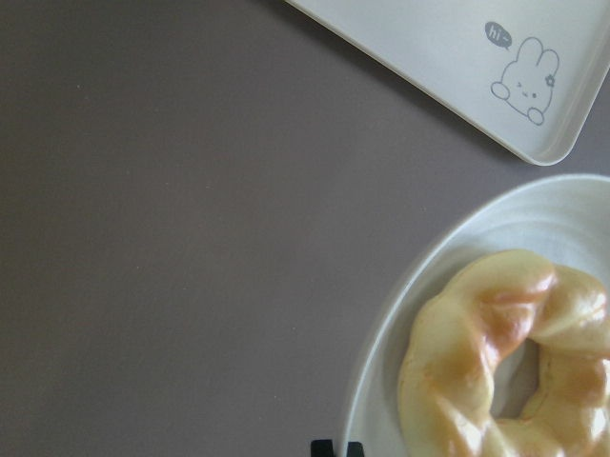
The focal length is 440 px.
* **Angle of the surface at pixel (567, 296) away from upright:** 69°
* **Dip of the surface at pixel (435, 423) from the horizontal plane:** 40°
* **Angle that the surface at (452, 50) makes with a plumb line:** 90°
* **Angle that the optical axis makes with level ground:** 73°
